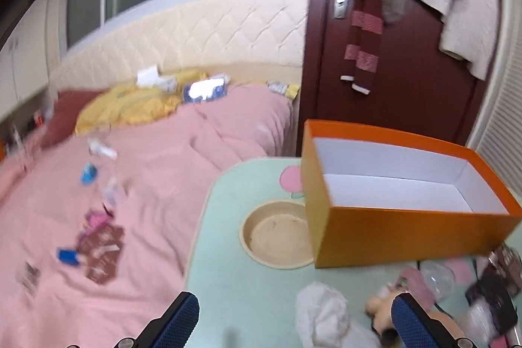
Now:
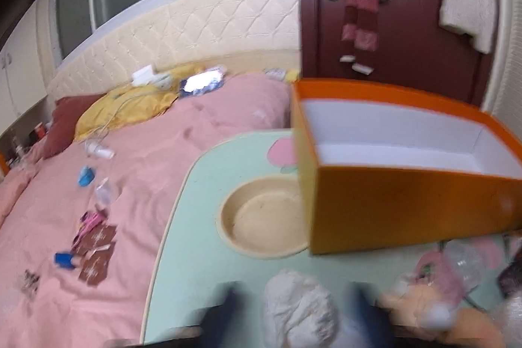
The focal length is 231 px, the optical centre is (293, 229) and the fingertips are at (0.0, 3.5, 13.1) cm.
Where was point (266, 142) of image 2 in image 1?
[278, 168]
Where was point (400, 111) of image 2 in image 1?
[396, 149]
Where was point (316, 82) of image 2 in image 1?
[326, 123]
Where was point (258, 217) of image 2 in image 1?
[271, 234]
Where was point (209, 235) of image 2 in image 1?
[233, 248]
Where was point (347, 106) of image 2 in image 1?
[351, 143]
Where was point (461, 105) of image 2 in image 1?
[449, 143]
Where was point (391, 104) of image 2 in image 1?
[388, 143]
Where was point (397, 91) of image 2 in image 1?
[394, 131]
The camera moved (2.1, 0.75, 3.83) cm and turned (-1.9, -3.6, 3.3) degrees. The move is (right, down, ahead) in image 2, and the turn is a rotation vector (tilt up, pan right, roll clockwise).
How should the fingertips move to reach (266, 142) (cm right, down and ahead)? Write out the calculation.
Match in image 1: (278, 168)
Lens distortion: small
With the camera's turn undone = (278, 168) rotated by (1.9, 3.6, -3.3) degrees = (289, 160)
Shift in x = 289 - 266 = 23 px
Pixels from centre = 289 - 293 = -4 px
Depth = (focal length * move right - pixels from centre * move ahead) / shift = (231 * 2.1 - (-4) * 3.83) / 23 = (485.1 - (-15.32)) / 23 = 500.42 / 23 = 21.8 cm
Right of the camera: about -2.6 cm
Down from the camera: about -8.6 cm
Offset = (right, down, depth) - fingertips = (-2.6, -8.6, 21.8) - (0.0, 3.5, 13.1) = (-2.6, -12.1, 8.7) cm
Between the fingers? no
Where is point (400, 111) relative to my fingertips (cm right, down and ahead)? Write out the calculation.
Match in image 1: (396, 149)
Lens distortion: too large to triangulate
Depth by eye: about 18.8 cm
Right of the camera: about 10.6 cm
Down from the camera: about -11.6 cm
Offset = (right, down, depth) - fingertips = (10.6, -11.6, 18.8) - (0.0, 3.5, 13.1) = (10.6, -15.1, 5.7) cm
Between the fingers? no
